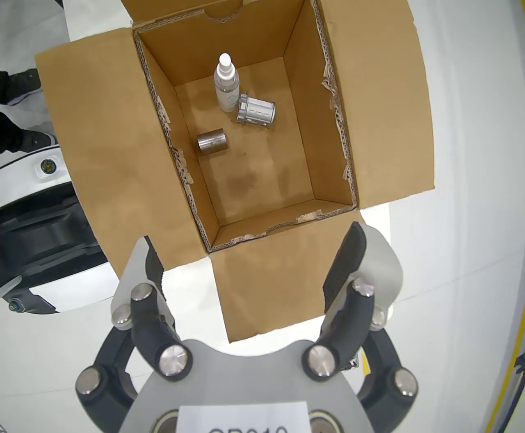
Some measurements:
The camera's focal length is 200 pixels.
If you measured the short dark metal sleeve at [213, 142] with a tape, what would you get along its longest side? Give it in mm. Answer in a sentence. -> The object referred to as the short dark metal sleeve at [213, 142] is roughly 55mm long.
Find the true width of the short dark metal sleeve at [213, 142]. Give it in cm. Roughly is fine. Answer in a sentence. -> From the image, the width of the short dark metal sleeve at [213, 142] is estimated at 4cm.
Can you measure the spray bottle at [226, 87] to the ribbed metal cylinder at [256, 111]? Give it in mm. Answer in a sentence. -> The 3D distance between the spray bottle at [226, 87] and the ribbed metal cylinder at [256, 111] comes to 75mm.
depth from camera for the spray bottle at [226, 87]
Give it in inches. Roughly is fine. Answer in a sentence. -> The estimated depth of the spray bottle at [226, 87] from the camera is 11in.
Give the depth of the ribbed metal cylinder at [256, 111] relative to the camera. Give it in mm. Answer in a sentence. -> Relative to the camera, the ribbed metal cylinder at [256, 111] sits at a depth of 349mm.
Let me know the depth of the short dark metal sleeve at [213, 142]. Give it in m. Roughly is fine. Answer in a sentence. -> Looking through the camera, the short dark metal sleeve at [213, 142] is about 0.36m away.
